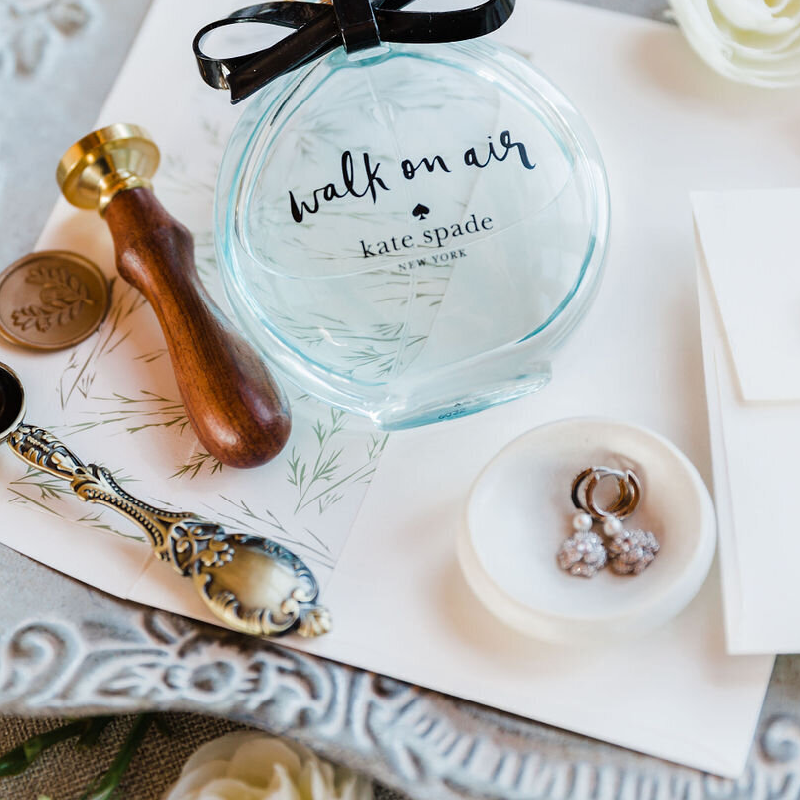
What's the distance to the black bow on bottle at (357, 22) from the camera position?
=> Around 43.2 cm.
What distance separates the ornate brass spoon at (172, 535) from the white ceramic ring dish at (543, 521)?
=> Around 8.4 cm.
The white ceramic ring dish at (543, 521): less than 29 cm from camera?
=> No.
